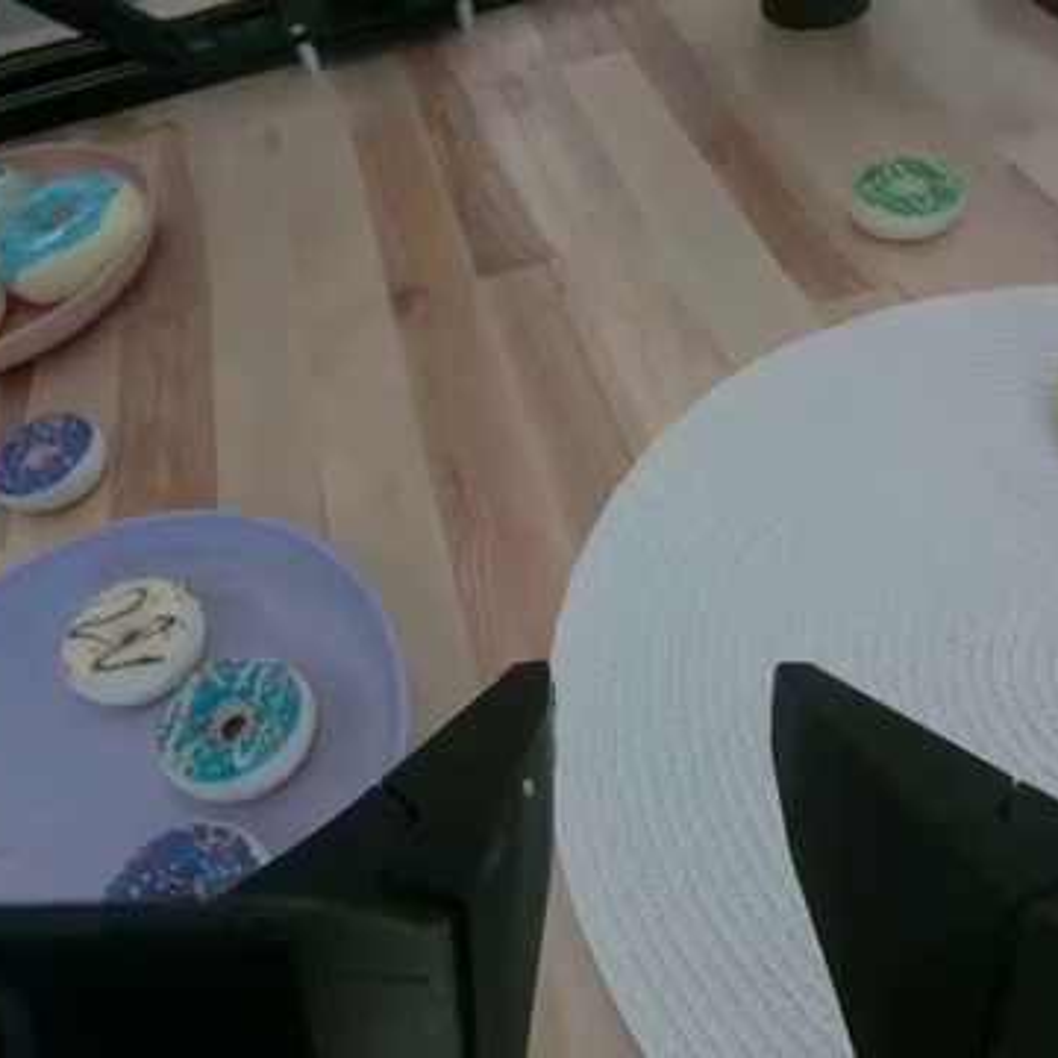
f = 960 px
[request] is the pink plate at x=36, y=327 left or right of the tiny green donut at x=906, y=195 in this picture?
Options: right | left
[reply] left
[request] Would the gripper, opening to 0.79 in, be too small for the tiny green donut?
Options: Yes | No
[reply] Yes
